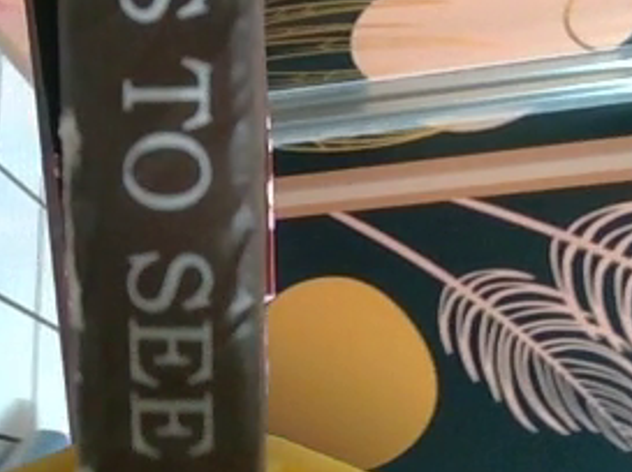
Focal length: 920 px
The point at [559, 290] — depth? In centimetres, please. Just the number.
85.9
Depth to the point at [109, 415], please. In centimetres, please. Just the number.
5.2
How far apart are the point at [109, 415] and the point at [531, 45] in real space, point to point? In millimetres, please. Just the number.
853
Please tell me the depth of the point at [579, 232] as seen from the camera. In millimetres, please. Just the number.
870
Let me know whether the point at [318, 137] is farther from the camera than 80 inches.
No
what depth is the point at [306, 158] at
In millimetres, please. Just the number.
919
